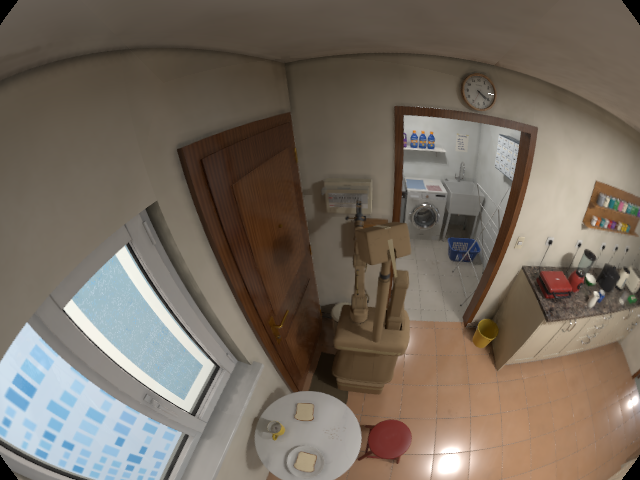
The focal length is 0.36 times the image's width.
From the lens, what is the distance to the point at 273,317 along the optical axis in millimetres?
1230

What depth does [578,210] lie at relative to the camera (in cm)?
105.6

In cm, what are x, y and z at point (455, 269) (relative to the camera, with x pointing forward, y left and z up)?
(284.5, -188.9, -41.1)

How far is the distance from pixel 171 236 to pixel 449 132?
146.54 inches

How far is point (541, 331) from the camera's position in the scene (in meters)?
1.16

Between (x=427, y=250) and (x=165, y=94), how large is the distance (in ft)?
11.55

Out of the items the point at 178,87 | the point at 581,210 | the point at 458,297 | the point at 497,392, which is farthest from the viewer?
the point at 458,297

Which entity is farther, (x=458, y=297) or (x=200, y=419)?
(x=458, y=297)

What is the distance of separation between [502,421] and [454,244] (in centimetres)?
252.3

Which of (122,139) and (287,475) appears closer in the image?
(122,139)

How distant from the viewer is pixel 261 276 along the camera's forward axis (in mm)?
1073

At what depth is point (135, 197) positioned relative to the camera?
18.17 inches

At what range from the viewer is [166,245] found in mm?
642

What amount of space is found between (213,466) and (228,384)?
0.45 meters

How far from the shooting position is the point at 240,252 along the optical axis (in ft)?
2.98

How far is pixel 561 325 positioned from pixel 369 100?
7.553 feet

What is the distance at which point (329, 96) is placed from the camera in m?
1.25

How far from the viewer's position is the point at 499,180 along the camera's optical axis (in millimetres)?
2310

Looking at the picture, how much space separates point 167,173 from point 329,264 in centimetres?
163.0

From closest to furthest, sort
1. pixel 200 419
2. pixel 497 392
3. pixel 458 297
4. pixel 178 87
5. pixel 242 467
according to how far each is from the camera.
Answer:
pixel 178 87
pixel 200 419
pixel 242 467
pixel 497 392
pixel 458 297

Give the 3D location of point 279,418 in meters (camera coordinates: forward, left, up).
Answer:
(1.052, 0.234, -1.031)

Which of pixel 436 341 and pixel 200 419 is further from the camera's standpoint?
pixel 436 341

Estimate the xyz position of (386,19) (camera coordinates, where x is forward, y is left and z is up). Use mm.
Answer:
(486, -214, 710)
